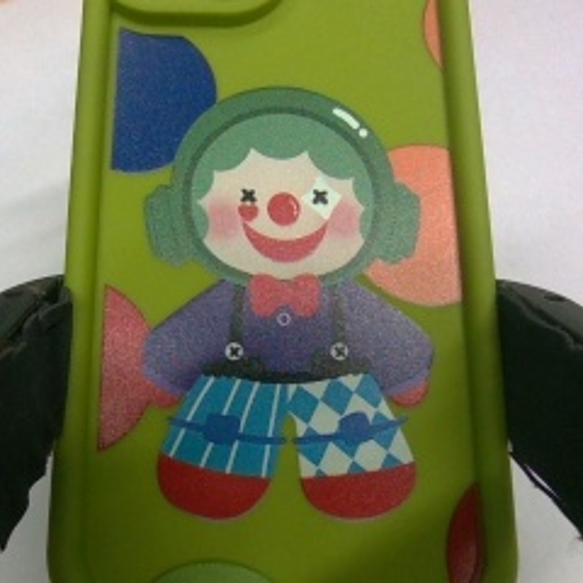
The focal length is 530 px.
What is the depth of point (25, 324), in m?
0.074
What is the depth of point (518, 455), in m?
0.079
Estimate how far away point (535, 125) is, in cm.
20.5
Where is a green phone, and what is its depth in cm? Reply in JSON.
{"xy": [282, 292], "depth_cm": 8.4}
